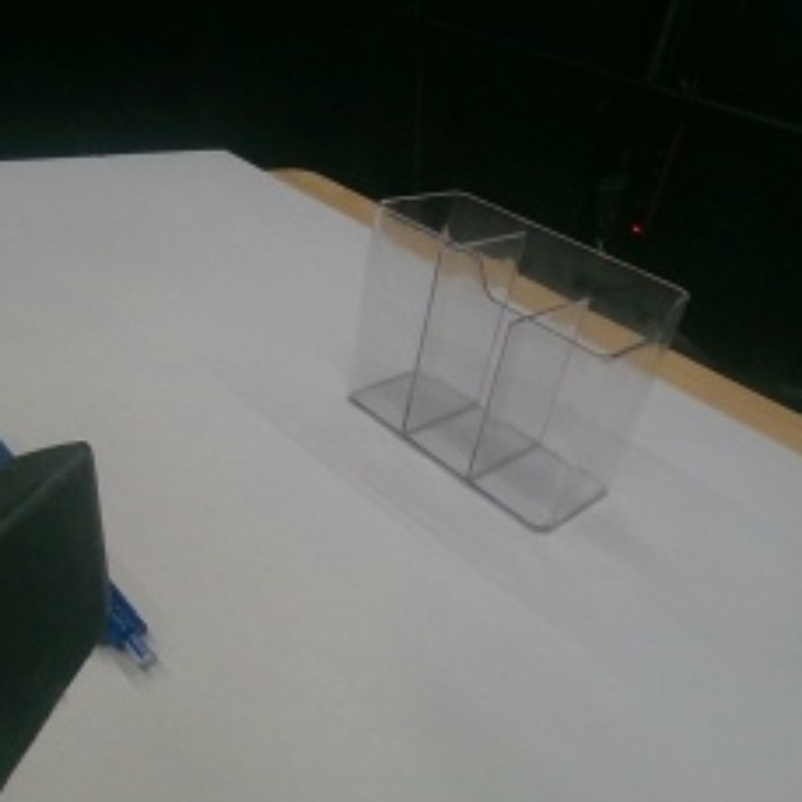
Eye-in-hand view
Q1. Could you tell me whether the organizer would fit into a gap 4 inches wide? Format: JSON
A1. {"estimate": false}

